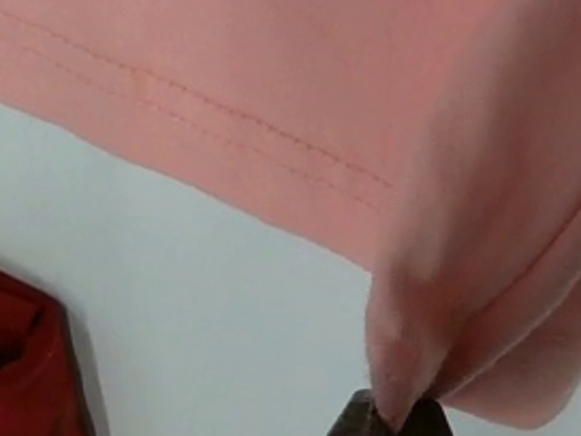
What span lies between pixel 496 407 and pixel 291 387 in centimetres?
6.9

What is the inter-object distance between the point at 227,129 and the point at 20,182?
0.08 meters

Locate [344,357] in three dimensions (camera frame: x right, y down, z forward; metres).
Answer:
(0.013, 0.034, 0.200)

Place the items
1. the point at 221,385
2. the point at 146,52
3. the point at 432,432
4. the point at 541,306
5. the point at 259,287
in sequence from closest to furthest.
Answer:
the point at 432,432
the point at 541,306
the point at 146,52
the point at 259,287
the point at 221,385

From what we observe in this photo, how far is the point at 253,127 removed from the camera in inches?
6.48

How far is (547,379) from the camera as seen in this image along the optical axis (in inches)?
6.25

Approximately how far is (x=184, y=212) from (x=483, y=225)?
8.1cm

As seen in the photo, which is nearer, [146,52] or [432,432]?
[432,432]

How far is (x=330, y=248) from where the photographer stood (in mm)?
177

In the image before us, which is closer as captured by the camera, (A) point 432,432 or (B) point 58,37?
(A) point 432,432

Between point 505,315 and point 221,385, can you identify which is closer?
point 505,315

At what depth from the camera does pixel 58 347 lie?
9.82 inches

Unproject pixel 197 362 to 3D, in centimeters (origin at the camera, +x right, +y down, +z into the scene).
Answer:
(-2.5, 4.0, 23.5)

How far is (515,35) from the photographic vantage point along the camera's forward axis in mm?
125

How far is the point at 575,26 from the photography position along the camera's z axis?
12.0 centimetres

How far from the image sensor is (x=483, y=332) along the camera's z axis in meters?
0.14

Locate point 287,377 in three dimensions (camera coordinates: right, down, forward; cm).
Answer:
(-0.1, 4.2, 21.8)

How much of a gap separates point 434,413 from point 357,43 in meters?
0.06

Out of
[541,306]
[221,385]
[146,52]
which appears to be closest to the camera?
[541,306]

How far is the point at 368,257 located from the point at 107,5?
6.7cm

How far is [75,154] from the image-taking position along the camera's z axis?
203 mm

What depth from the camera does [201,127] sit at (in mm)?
172
